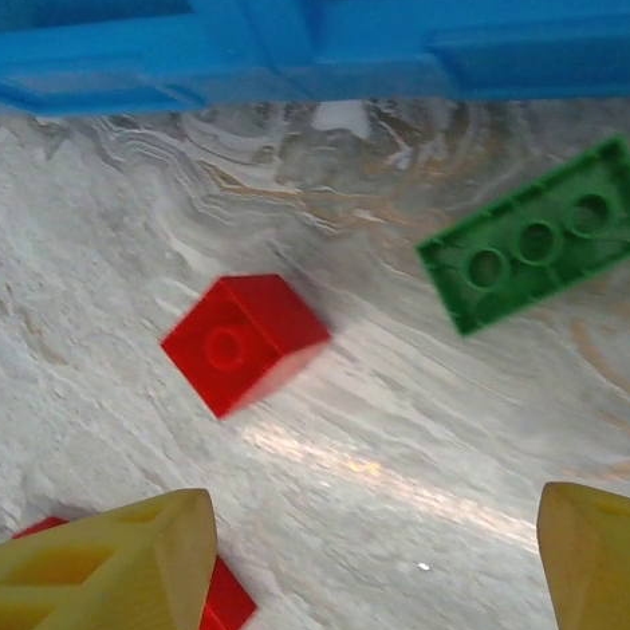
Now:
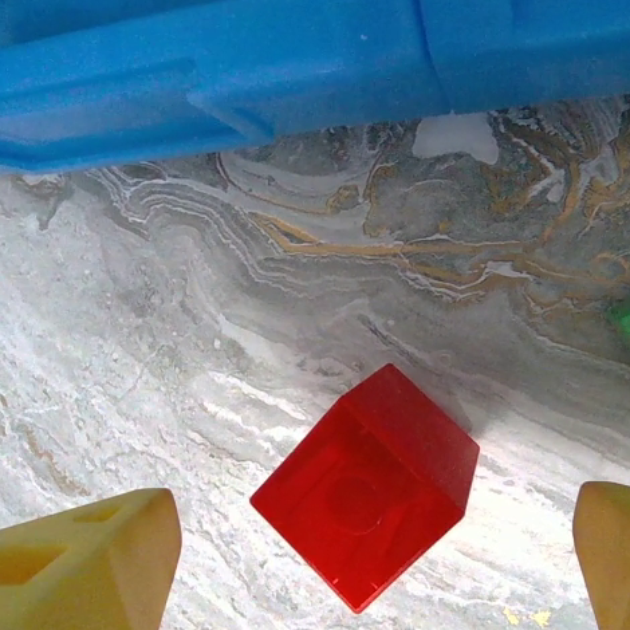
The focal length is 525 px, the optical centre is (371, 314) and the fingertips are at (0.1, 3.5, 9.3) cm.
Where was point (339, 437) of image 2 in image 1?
[217, 304]
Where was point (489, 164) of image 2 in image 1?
[362, 138]
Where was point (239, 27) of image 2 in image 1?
[167, 35]
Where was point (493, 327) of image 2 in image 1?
[356, 256]
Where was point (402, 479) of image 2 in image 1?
[258, 335]
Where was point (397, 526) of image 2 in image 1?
[248, 365]
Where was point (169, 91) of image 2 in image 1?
[126, 70]
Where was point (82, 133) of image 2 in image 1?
[76, 91]
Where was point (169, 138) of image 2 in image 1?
[136, 100]
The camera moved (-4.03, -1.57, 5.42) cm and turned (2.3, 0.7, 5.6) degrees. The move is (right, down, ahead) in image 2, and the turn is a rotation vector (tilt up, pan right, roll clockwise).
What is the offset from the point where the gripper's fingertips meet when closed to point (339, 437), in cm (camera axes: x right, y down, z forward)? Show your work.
Match in image 1: (217, 304)
Lens distortion: small
Corrected for the turn = (217, 304) rotated by (-2.3, -0.7, -5.6) degrees = (211, 341)
Disparity in x = 211 − 339 = -128 px
Pixels from centre = 211 − 371 = -160 px
Depth = (focal length × move right − pixels from centre × move ahead) / disparity = (525 × (-4.03) − (-160) × 5.42) / (-128) = (-2115.75 − (-867.2)) / (-128) = -1248.55 / (-128) = 9.8 cm
Right of the camera = (x − centre x) × depth / focal length = (339 − 371) × 9.8 / 525 = -0.6 cm
Down from the camera = (y − centre y) × depth / focal length = (437 − 314) × 9.8 / 525 = 2.3 cm
Offset = (right, down, depth) − fingertips = (-0.6, 2.3, 9.8) − (0.1, 3.5, 9.3) = (-0.7, -1.2, 0.5) cm
Between the fingers? maybe
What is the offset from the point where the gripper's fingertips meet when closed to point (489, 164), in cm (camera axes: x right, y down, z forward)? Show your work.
Match in image 1: (362, 138)
Lens distortion: small
Corrected for the turn = (362, 138) rotated by (-2.3, -0.7, -5.6) degrees = (340, 163)
Disparity in x = 340 − 489 = -149 px
Pixels from centre = 340 − 371 = -31 px
Depth = (focal length × move right − pixels from centre × move ahead) / disparity = (525 × (-4.03) − (-31) × 5.42) / (-149) = (-2115.75 − (-168.02)) / (-149) = -1947.73 / (-149) = 13.1 cm
Right of the camera = (x − centre x) × depth / focal length = (489 − 371) × 13.1 / 525 = 2.9 cm
Down from the camera = (y − centre y) × depth / focal length = (164 − 314) × 13.1 / 525 = -3.7 cm
Offset = (right, down, depth) − fingertips = (2.9, -3.7, 13.1) − (0.1, 3.5, 9.3) = (2.8, -7.2, 3.8) cm
Between the fingers? no
